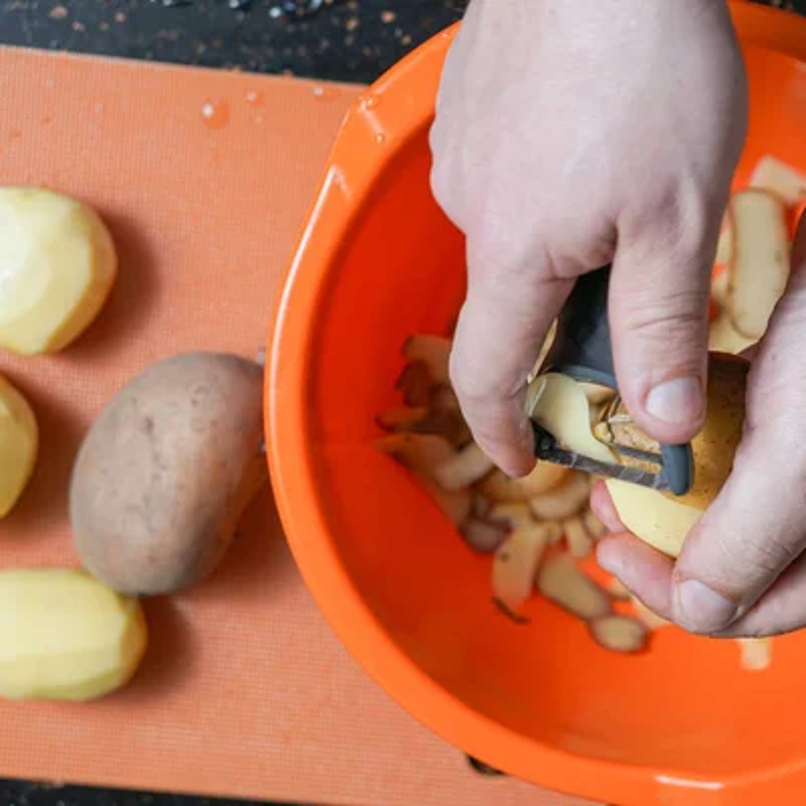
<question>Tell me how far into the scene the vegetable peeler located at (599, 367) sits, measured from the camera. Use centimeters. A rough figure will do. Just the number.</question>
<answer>40</answer>
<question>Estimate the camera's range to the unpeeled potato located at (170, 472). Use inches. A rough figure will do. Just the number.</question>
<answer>21</answer>
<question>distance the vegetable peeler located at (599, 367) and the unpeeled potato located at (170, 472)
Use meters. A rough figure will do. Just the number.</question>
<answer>0.20</answer>
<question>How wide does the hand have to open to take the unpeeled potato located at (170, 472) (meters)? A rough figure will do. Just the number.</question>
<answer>0.06</answer>
